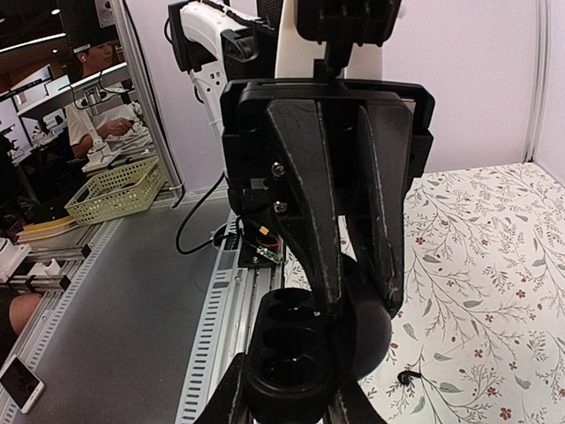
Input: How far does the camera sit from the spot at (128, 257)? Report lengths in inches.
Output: 24.3 inches
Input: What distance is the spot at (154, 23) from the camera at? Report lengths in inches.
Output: 21.5 inches
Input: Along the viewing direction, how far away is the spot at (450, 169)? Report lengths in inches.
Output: 29.0 inches
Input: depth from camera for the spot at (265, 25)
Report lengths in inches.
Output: 7.8 inches
